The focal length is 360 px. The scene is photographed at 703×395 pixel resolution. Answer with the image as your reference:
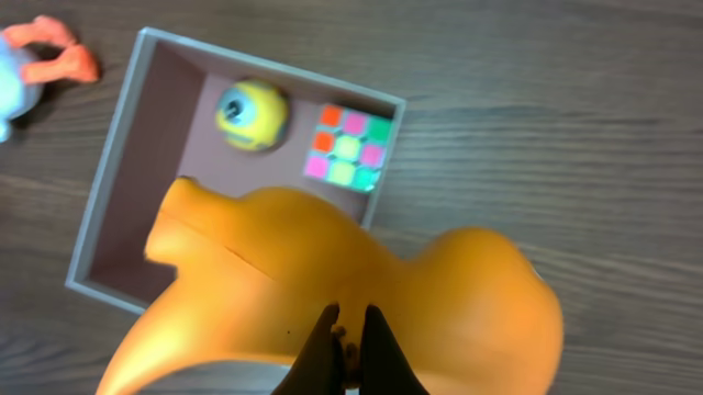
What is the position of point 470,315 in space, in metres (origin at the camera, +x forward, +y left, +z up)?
(0.113, -0.039, -0.038)

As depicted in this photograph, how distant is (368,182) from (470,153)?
108mm

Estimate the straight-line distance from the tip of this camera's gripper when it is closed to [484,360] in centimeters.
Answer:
4.8

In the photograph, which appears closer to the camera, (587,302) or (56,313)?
(587,302)

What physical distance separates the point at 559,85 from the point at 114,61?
416 millimetres

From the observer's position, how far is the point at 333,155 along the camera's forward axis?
0.267 m

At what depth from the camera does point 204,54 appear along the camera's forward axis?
266mm

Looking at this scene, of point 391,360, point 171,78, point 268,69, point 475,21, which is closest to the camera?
point 391,360

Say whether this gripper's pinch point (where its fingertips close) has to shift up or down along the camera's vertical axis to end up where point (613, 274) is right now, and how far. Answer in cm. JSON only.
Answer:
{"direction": "down", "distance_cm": 3.2}

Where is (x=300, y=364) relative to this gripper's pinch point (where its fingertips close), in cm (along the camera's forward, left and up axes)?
(-3.2, 0.8, 0.5)

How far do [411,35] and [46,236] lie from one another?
407 millimetres

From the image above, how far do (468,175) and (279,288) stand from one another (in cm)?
24.5

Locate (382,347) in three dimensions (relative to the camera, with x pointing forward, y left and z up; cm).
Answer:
(6.9, -0.7, -2.9)

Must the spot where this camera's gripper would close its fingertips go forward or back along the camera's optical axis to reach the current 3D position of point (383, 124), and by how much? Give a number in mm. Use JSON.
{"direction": "forward", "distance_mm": 168}

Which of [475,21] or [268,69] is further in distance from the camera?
[475,21]

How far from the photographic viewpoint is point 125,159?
27.0cm

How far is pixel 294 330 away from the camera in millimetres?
104

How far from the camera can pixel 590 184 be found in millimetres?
302

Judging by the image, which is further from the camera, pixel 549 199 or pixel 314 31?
pixel 314 31

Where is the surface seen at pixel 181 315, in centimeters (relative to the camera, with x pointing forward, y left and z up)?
(11.0, 5.2, -3.7)

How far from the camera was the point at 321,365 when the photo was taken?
0.063 m

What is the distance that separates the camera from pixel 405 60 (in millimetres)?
319

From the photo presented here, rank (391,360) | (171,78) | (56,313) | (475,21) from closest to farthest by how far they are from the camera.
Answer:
1. (391,360)
2. (171,78)
3. (475,21)
4. (56,313)

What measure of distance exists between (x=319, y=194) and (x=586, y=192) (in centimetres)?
23.1

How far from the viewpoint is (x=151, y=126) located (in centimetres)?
28.4

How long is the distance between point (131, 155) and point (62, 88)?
0.537ft

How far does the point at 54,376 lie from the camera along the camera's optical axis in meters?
0.354
